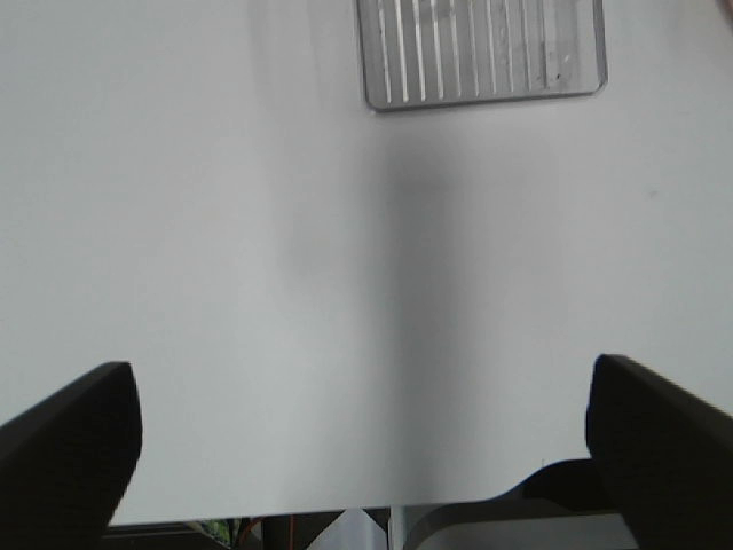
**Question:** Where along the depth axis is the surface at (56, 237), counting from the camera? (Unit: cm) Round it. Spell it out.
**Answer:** Thirty-six centimetres

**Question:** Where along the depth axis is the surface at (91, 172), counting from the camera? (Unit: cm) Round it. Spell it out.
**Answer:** Thirty-six centimetres

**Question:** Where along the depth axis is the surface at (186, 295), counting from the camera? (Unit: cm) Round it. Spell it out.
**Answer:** Thirty-six centimetres

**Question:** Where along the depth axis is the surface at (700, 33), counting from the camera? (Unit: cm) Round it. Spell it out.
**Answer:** Thirty-six centimetres

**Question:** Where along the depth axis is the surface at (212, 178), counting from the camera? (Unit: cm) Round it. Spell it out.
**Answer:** Thirty-six centimetres

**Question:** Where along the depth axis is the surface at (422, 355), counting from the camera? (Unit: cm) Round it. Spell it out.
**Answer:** Thirty-seven centimetres

